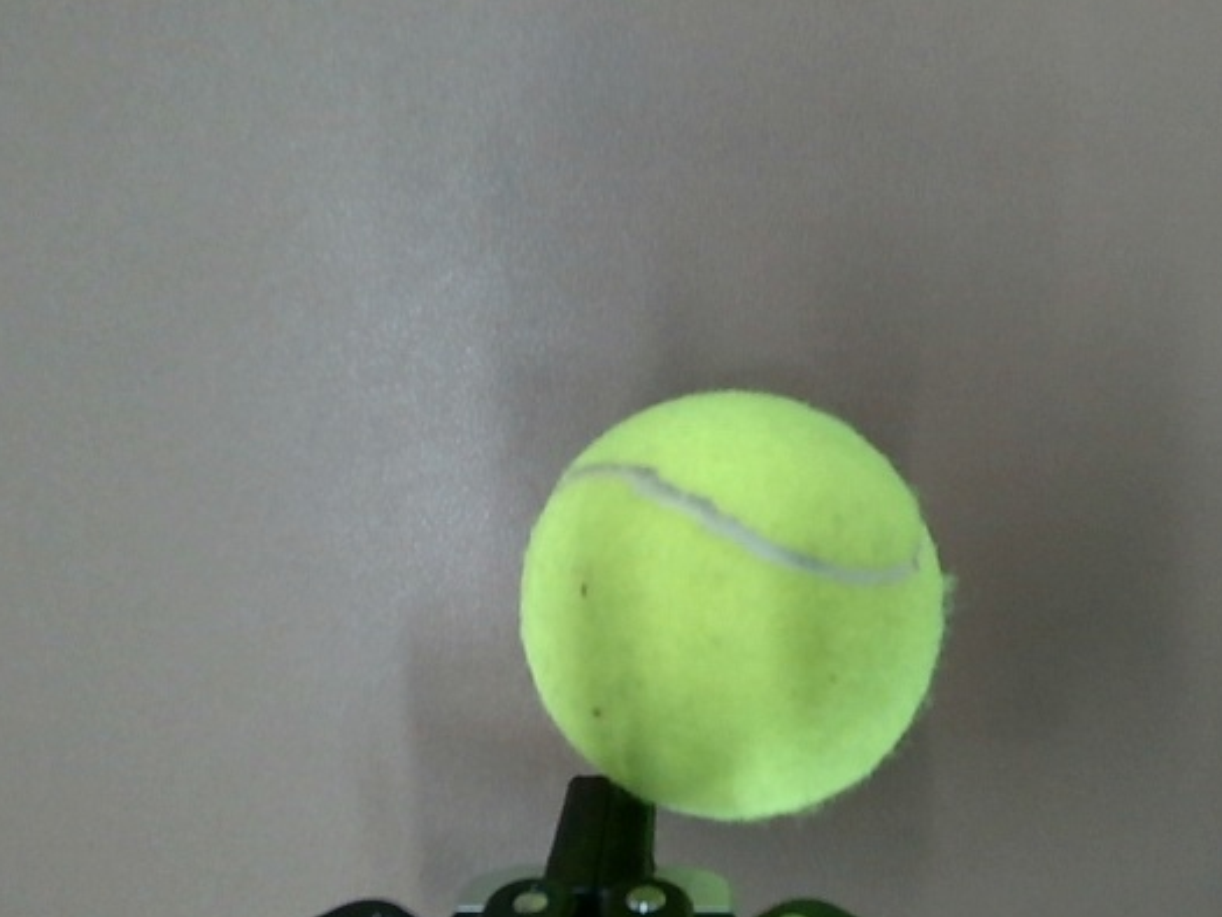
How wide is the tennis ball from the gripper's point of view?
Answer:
6.2 cm
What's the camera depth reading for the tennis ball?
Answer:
11.9 cm
